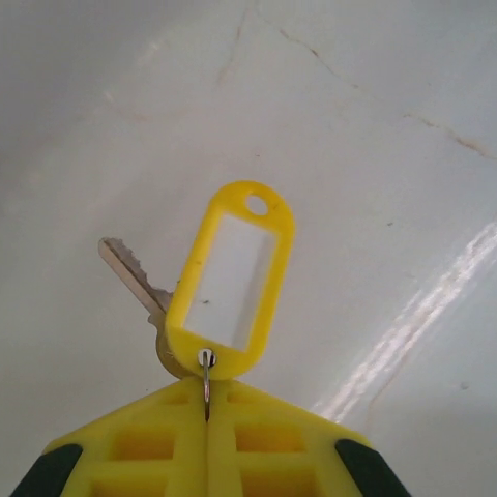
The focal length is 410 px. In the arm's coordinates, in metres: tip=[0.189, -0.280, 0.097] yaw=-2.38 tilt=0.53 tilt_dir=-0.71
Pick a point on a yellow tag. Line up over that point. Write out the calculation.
Yellow tag: at (231, 280)
Spot straight below the gripper: (220, 344)
Gap right in the image: about 0.006 m
Gap up in the image: about 0.027 m
Image right, in the arm's axes = (cos(yaw), sin(yaw)) = (cos(-2.38), sin(-2.38)) = (-0.724, -0.690)
Image up, in the arm's axes = (-sin(yaw), cos(yaw)) = (0.690, -0.724)
Move = gap right * image right + gap up * image up = 0.006 * (-0.724, -0.690) + 0.027 * (0.690, -0.724) = (0.014, -0.024) m
Goal = tip + move = (0.189, -0.280) + (0.014, -0.024) = (0.203, -0.304) m
Length of the move = sqrt(0.014^2 + (-0.024)^2) = 0.028 m
Already lined up (within 0.02 m)? 0.028 >= 0.02, so no
